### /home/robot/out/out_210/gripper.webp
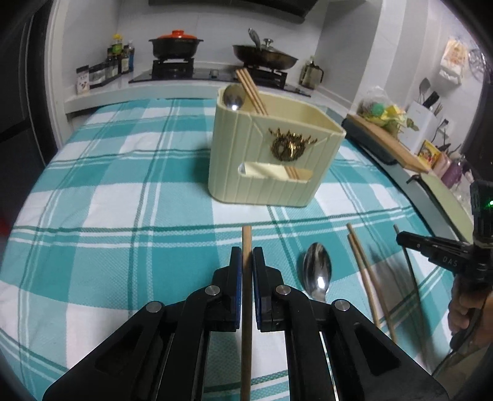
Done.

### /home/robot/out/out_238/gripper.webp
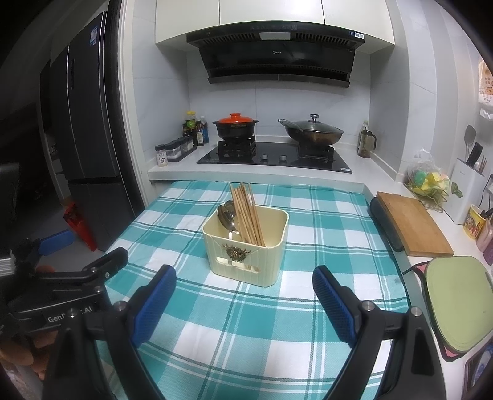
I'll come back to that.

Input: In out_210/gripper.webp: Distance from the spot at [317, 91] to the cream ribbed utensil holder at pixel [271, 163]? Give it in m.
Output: Around 1.102 meters.
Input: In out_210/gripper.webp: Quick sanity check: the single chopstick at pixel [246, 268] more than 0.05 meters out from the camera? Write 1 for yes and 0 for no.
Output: 1
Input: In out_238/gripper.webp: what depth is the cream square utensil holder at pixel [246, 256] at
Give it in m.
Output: Approximately 0.352 meters.
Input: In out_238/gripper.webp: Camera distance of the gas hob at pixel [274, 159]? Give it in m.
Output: It's 0.904 meters away.
